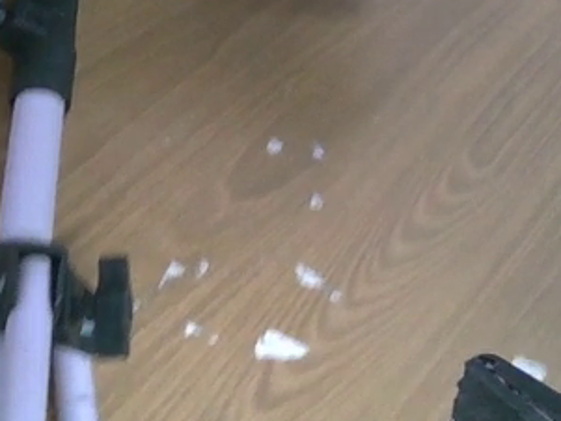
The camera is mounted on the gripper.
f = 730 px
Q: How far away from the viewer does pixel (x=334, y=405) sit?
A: Maybe 30.0 centimetres.
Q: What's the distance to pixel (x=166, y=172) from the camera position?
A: 30.6 centimetres from the camera.
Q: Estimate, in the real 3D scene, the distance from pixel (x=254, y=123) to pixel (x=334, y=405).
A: 12.6 centimetres
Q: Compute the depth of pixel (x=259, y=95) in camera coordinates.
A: Estimated at 34.5 centimetres.
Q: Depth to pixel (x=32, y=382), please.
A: Looks like 20.6 centimetres.
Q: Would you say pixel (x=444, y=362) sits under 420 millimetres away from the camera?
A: yes
